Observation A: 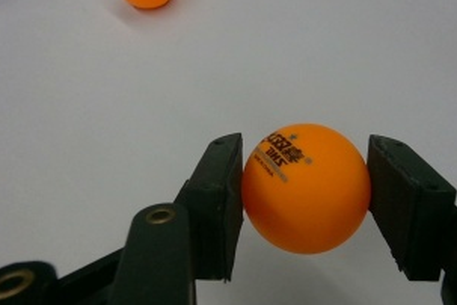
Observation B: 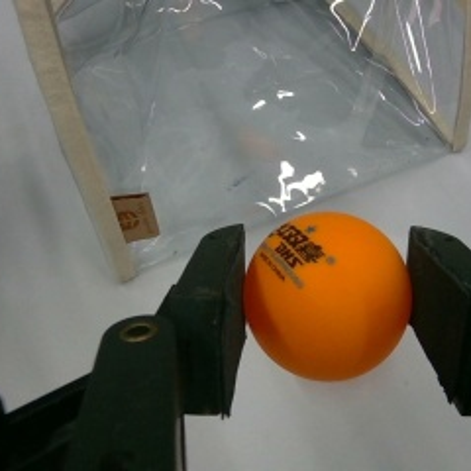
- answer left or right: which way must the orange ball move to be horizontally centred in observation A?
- left
